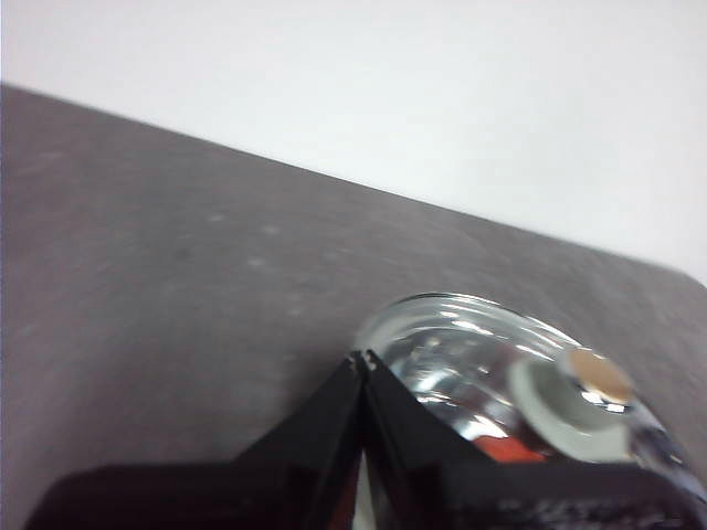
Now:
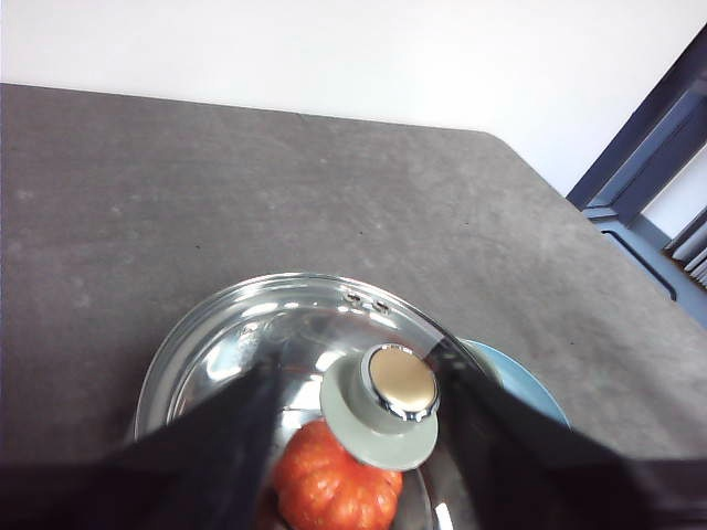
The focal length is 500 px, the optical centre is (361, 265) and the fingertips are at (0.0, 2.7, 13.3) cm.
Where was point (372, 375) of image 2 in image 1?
[571, 365]
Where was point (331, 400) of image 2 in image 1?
[526, 394]
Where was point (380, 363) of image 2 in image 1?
[577, 358]
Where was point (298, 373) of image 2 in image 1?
[466, 414]
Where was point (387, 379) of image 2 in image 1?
[584, 369]
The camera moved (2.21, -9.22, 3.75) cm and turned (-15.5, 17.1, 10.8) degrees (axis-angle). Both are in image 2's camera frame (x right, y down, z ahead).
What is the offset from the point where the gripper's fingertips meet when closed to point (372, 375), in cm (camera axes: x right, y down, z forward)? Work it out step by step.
Same point in image 1: (571, 365)
Lens distortion: small
Corrected for the turn = (571, 365) rotated by (15.5, -17.1, -10.8) degrees = (411, 202)
Disparity in y = 202 - 375 = -173 px
Pixels from centre = 202 - 265 = -63 px
Depth = (focal length * move down - pixels from centre * move ahead) / disparity = (500 * (-9.22) - (-63) * 3.75) / (-173) = (-4610 - (-236.25)) / (-173) = -4373.75 / (-173) = 25.3 cm
Right of the camera = (x - centre x) * depth / focal length = (372 - 361) * 25.3 / 500 = 0.6 cm
Down from the camera = (y - centre y) * depth / focal length = (375 - 265) * 25.3 / 500 = 5.6 cm
From the fingertips = (right, down, depth) - fingertips = (0.6, 5.6, 25.3) - (0.0, 2.7, 13.3) = (0.6, 2.9, 12.0) cm
Between the fingers? no
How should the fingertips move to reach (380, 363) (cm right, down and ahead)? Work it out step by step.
Same point in image 1: (577, 358)
Lens distortion: small
Corrected for the turn = (577, 358) rotated by (15.5, -17.1, -10.8) degrees = (415, 194)
Disparity in y = 194 - 363 = -169 px
Pixels from centre = 194 - 265 = -71 px
Depth = (focal length * move down - pixels from centre * move ahead) / disparity = (500 * (-9.22) - (-71) * 3.75) / (-169) = (-4610 - (-266.25)) / (-169) = -4343.75 / (-169) = 25.7 cm
Right of the camera = (x - centre x) * depth / focal length = (380 - 361) * 25.7 / 500 = 1.0 cm
Down from the camera = (y - centre y) * depth / focal length = (363 - 265) * 25.7 / 500 = 5.0 cm
From the fingertips = (right, down, depth) - fingertips = (1.0, 5.0, 25.7) - (0.0, 2.7, 13.3) = (1.0, 2.3, 12.4) cm
Between the fingers? no
